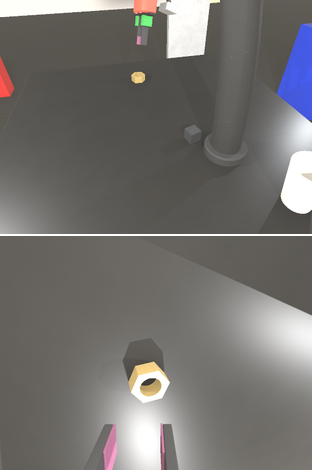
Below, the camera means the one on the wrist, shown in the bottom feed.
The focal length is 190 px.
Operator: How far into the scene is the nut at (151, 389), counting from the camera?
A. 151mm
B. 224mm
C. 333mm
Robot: B.
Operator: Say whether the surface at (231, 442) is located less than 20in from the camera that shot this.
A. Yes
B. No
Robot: A.
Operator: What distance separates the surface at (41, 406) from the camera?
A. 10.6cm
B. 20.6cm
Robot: B.
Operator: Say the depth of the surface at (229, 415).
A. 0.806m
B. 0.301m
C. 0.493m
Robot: B.
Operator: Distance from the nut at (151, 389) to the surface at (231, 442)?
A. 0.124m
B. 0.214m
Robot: B.
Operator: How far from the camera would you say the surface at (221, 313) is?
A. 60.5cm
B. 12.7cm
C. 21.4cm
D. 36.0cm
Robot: C.
